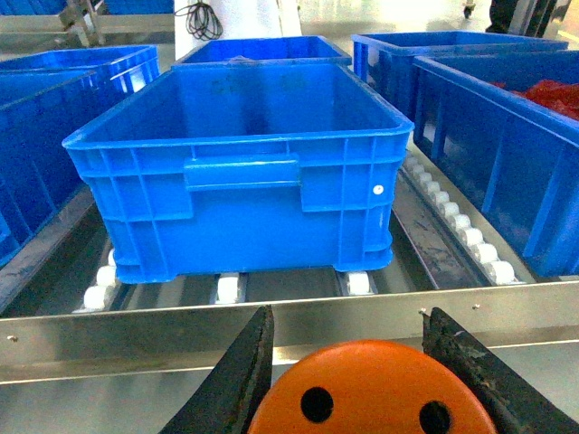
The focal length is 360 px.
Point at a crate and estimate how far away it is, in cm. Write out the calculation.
Position in the image: (258, 166)
Endpoints: (83, 179), (400, 161)
Size in the image = √((400 - 83)² + (179 - 161)²) = 318 px
Actual size ≈ 29.9 cm
Distance from the camera = focal length × actual size / size in the image = 360 × 29.9 / 318 = 33.8 cm
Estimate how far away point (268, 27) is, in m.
1.411
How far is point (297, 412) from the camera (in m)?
0.063
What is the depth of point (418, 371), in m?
0.073
